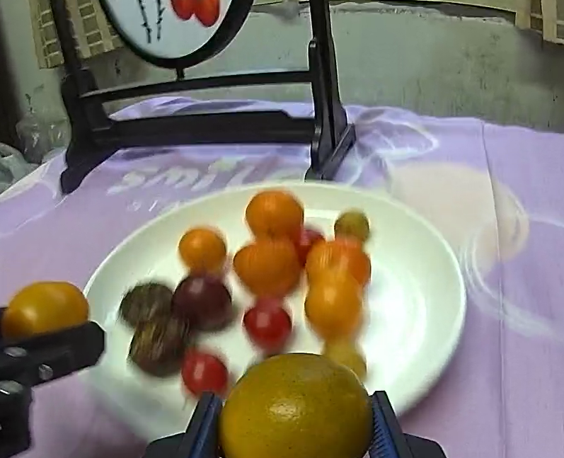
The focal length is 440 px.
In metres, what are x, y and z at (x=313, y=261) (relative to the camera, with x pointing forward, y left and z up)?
(0.286, -0.020, -0.021)

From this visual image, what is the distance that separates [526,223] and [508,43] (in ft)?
2.415

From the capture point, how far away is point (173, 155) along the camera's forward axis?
545 millimetres

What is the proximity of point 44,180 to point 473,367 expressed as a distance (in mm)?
579

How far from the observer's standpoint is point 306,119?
0.459 m

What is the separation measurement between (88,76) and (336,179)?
14.87 inches

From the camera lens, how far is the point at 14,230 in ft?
1.491

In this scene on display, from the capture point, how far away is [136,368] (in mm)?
242

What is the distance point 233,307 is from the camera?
0.296m

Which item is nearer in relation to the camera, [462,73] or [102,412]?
[102,412]

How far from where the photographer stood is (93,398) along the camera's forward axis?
0.248 meters

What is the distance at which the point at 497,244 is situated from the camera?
307 millimetres

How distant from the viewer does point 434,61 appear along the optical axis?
942 millimetres

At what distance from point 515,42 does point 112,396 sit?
1021mm

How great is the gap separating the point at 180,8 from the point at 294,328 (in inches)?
14.04

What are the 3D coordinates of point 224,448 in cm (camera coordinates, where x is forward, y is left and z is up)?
(10.2, 1.5, -5.6)

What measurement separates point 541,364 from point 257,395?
0.203 m

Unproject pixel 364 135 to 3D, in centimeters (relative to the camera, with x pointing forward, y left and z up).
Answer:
(51.7, -9.9, 11.5)

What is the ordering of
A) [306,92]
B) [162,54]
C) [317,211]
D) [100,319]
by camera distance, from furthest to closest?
[306,92], [162,54], [317,211], [100,319]

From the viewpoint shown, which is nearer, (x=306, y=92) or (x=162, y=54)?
(x=162, y=54)

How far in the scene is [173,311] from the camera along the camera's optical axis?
0.884ft

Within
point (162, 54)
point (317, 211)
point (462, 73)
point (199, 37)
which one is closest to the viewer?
point (317, 211)

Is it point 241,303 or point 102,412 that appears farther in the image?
point 241,303
